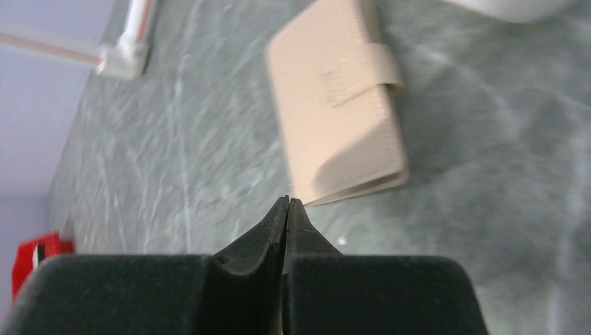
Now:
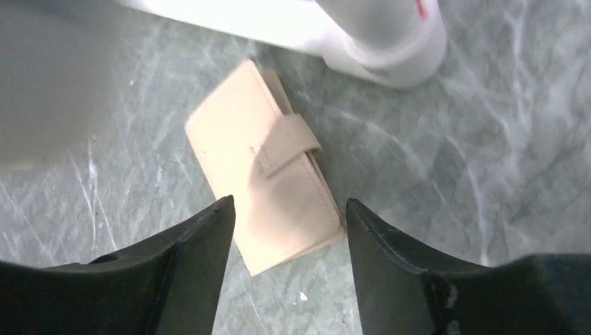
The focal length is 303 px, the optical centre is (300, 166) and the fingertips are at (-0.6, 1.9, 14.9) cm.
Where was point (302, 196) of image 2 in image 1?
[368, 129]
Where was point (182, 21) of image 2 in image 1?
out of view
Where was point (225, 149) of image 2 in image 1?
[299, 74]
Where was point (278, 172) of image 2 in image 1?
[347, 101]
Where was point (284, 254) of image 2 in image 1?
[336, 186]
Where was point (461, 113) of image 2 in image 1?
[587, 66]
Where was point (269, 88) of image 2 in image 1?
[361, 11]
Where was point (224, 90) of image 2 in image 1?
[312, 12]
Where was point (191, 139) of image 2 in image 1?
[269, 62]
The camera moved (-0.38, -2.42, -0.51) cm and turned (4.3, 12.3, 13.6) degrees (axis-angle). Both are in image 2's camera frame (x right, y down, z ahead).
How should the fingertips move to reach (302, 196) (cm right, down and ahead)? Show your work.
In image 1: (368, 129)
Lens distortion: small
Without the rotation = (368, 129) rotated by (-4.3, -12.3, -13.6) degrees = (295, 145)
Parallax in y = 145 - 196 = -51 px
Pixels from centre = 145 - 166 = -21 px
Depth = (focal length × move down - pixels from centre × move ahead) / parallax = (303 × (-2.42) - (-21) × (-0.51)) / (-51) = (-733.26 - 10.71) / (-51) = -743.97 / (-51) = 14.6 cm
Right of the camera = (x - centre x) × depth / focal length = (302 - 300) × 14.6 / 303 = 0.1 cm
Down from the camera = (y - centre y) × depth / focal length = (196 - 166) × 14.6 / 303 = 1.4 cm
From the fingertips = (right, down, depth) - fingertips = (0.1, 1.4, 14.6) - (-0.6, 1.9, 14.9) = (0.7, -0.5, -0.3) cm
If I closed now, would that point be between the fingertips? yes
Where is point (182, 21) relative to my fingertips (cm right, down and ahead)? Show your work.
In image 1: out of view, so can't triangulate
Estimated depth ≈ 20.0 cm
Right of the camera = (x - centre x) × depth / focal length = (182 - 300) × 20.0 / 303 = -7.8 cm
Down from the camera = (y - centre y) × depth / focal length = (21 - 166) × 20.0 / 303 = -9.6 cm
From the fingertips = (right, down, depth) - fingertips = (-7.8, -9.6, 20.0) - (-0.6, 1.9, 14.9) = (-7.2, -11.5, 5.1) cm
If I closed now, would that point be between the fingertips? no
